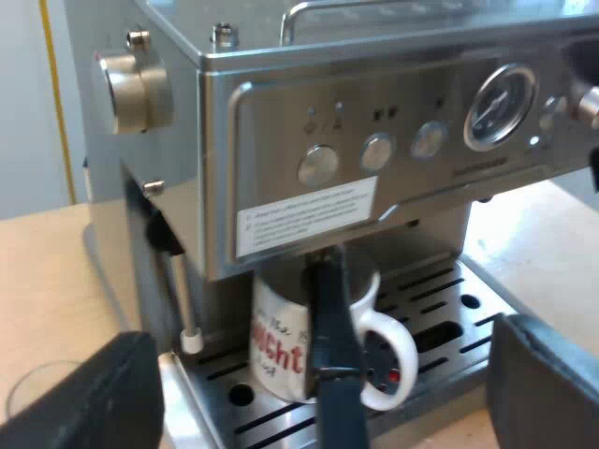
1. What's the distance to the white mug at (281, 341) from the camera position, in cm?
Around 36.1 cm.
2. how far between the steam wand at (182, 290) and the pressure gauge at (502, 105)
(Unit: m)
Around 0.216 m.
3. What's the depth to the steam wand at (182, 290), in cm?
Around 36.2 cm.
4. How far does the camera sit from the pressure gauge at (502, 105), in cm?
Around 27.8 cm.
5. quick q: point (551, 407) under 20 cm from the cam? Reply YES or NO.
YES.
